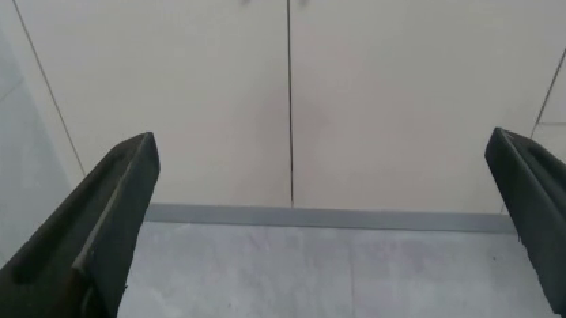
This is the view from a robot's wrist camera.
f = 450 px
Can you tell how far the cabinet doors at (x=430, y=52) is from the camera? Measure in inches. ~27.2 in
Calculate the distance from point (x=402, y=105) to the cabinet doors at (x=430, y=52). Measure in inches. ~4.1 in
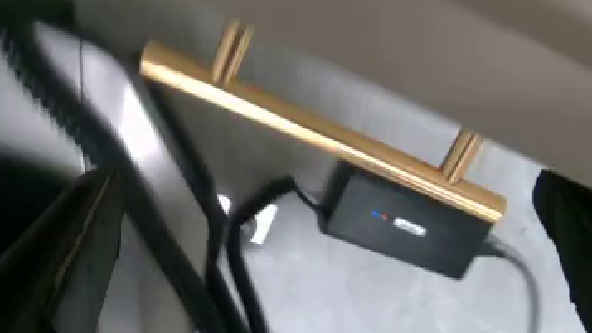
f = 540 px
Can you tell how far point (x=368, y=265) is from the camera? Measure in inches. ~26.6 in
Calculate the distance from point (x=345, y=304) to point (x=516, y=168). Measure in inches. ~10.7 in
